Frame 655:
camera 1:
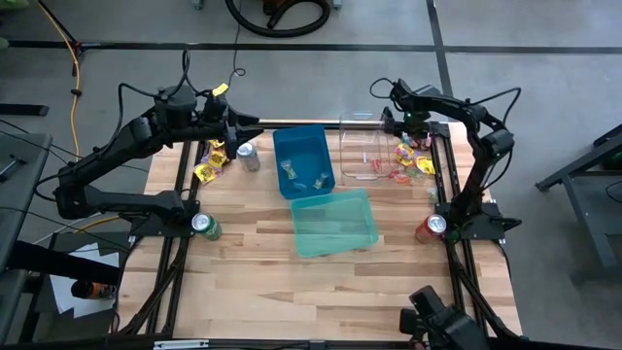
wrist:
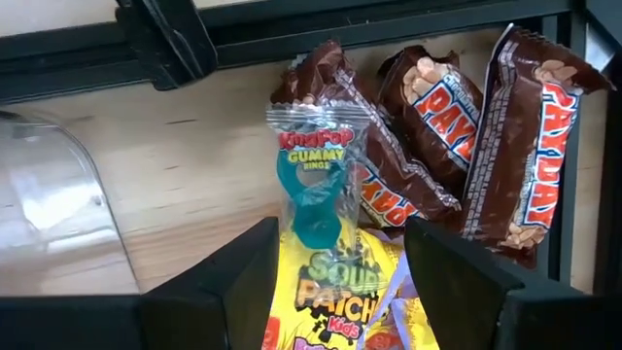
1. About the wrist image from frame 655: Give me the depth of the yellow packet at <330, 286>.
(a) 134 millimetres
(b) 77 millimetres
(a) 134 millimetres
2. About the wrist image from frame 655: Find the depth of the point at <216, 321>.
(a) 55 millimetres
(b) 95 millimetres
(a) 55 millimetres
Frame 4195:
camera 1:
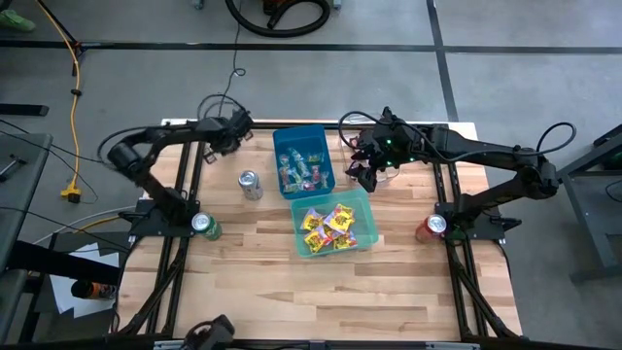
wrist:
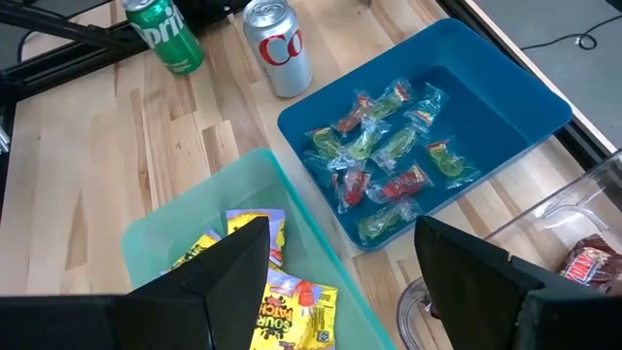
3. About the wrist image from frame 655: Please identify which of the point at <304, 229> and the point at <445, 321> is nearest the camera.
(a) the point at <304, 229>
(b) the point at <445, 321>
(b) the point at <445, 321>
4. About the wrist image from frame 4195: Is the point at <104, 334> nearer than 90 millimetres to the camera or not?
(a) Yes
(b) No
(a) Yes
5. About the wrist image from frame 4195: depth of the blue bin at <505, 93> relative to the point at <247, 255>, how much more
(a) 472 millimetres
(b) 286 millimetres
(b) 286 millimetres
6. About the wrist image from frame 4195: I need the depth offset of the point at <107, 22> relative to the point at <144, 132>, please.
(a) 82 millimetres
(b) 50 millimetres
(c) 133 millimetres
(c) 133 millimetres
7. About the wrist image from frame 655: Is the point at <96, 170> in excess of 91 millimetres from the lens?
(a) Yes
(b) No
(a) Yes
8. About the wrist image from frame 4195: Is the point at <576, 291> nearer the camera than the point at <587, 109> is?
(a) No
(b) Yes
(b) Yes
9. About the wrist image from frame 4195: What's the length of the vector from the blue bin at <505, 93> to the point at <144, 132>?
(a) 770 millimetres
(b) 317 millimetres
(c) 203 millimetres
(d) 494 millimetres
(d) 494 millimetres
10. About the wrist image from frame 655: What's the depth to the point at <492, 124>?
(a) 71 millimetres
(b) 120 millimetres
(b) 120 millimetres
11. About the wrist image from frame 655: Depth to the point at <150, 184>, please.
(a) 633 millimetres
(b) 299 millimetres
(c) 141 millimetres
(c) 141 millimetres
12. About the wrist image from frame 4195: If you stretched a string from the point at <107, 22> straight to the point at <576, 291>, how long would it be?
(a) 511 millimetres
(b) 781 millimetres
(b) 781 millimetres
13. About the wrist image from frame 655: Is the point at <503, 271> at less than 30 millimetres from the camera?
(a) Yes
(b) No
(b) No
